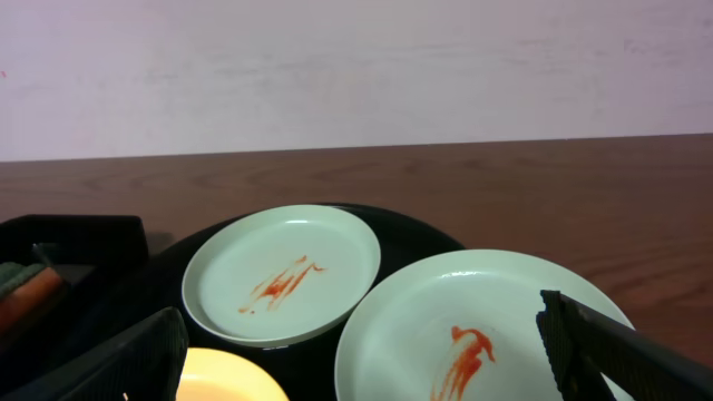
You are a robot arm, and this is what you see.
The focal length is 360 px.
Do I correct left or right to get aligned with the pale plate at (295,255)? Left, I think.
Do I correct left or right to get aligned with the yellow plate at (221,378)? Left, I think.
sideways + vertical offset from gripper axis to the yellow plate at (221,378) It's 3.7 inches left and 6.0 inches down.
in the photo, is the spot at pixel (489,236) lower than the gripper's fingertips No.
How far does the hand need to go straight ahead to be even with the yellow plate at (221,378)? 4.2 inches ahead.
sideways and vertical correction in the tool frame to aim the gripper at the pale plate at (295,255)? It's 2.4 inches left and 5.5 inches down in the gripper's frame.
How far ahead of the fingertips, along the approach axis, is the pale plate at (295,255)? I'd say 9.7 inches.
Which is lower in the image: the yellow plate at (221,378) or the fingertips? The yellow plate at (221,378) is lower in the image.
